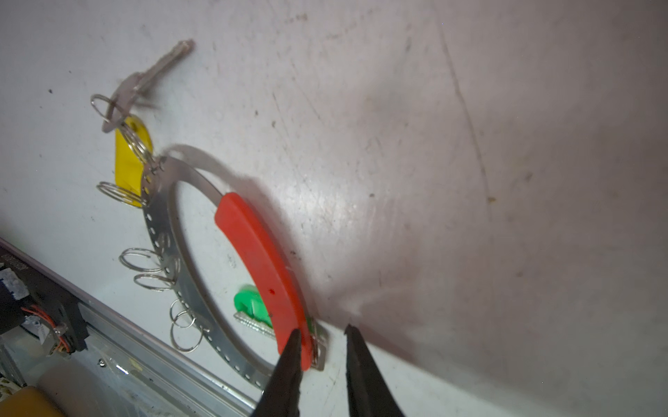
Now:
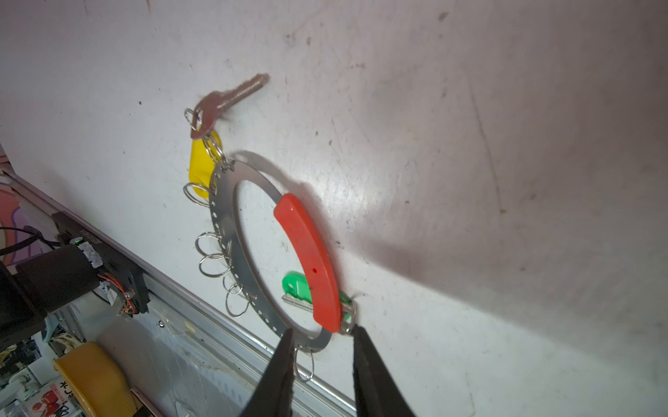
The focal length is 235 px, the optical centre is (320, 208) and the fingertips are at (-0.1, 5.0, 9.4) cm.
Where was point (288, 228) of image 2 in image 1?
[234, 238]
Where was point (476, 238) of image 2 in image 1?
[459, 237]
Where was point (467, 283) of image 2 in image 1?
[451, 296]
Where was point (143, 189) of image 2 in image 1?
[67, 200]
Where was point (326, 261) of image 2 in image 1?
[284, 277]
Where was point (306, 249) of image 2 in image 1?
[258, 264]
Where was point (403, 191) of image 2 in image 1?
[366, 181]
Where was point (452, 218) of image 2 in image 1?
[428, 212]
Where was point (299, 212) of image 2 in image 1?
[245, 216]
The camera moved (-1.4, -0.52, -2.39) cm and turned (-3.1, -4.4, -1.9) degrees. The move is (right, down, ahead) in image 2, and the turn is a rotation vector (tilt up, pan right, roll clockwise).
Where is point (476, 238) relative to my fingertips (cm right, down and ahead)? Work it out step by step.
Same point in image 1: (459, 237)
Lens distortion: small
With the camera's turn undone = (459, 237) rotated by (3.1, 4.4, 1.9) degrees = (483, 230)
Parallax in y = 230 - 238 = -8 px, too small to triangulate
Depth ~ 9.3 cm
Right of the camera = (x - centre x) * depth / focal length = (476 - 320) * 9.3 / 235 = 6.2 cm
Down from the camera = (y - centre y) * depth / focal length = (238 - 208) * 9.3 / 235 = 1.2 cm
From the fingertips = (right, down, depth) - fingertips = (6.2, 1.2, 9.3) - (-0.1, 5.0, 9.4) = (6.3, -3.8, -0.1) cm
Would the fingertips close on that exact spot? no
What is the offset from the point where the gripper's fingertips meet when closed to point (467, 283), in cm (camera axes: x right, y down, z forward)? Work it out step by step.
Same point in image 1: (451, 296)
Lens distortion: small
With the camera's turn undone = (451, 296) rotated by (3.1, 4.4, 1.9) degrees = (470, 290)
Parallax in y = 290 - 283 = 7 px, too small to triangulate
Depth ~ 10.1 cm
Right of the camera ~ 6.4 cm
Down from the camera ~ 3.0 cm
From the fingertips = (right, down, depth) - fingertips = (6.4, 3.0, 10.1) - (-0.1, 5.0, 9.4) = (6.5, -2.0, 0.7) cm
Would the fingertips close on that exact spot? no
